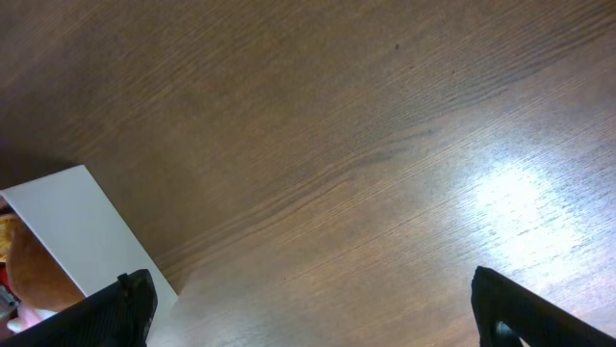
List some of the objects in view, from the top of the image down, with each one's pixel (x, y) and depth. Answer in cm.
- white box: [67, 211]; 29.5 cm
- brown plush toy: [36, 278]; 30.4 cm

